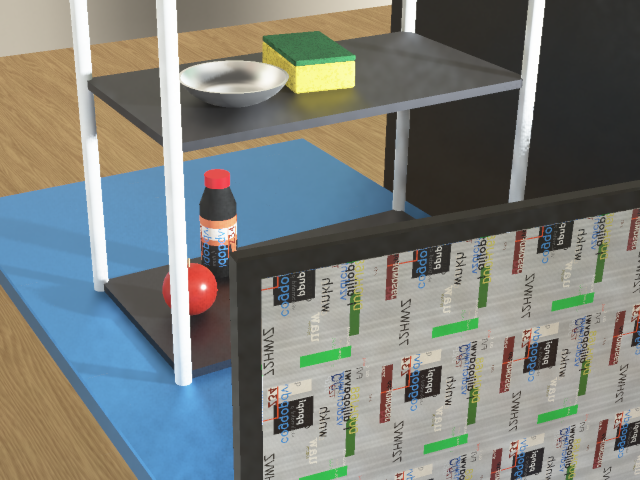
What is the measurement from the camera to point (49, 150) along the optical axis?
4.017 metres

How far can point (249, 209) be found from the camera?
1.500 m

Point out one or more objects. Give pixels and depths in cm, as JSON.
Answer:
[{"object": "sponge", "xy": [310, 61], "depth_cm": 112.7}, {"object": "bowl", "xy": [233, 82], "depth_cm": 114.8}]

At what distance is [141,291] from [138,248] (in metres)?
0.135

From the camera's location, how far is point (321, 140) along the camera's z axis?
13.643ft

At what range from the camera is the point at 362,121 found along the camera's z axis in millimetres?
4363

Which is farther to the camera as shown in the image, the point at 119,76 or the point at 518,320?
the point at 119,76

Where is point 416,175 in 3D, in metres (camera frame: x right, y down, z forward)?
(0.162, -0.108, 1.808)

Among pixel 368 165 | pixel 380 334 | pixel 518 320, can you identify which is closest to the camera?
pixel 380 334

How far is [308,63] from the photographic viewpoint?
1.127m

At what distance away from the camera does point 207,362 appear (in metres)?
1.124

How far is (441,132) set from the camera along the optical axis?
5.648 feet

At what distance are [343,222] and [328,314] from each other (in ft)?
3.437

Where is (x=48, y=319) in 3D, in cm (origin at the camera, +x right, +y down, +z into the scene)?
(-30.7, 9.0, 121.8)

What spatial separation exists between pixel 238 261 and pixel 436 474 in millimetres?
145

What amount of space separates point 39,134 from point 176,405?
3.290 m

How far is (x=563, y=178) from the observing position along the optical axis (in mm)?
1498
